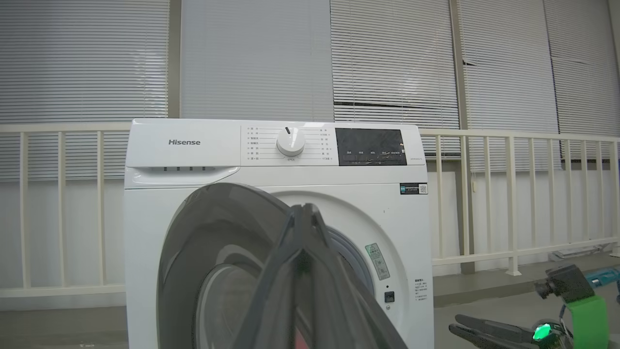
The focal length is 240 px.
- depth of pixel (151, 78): 102.2 cm
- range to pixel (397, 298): 47.6 cm
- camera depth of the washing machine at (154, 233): 36.7 cm
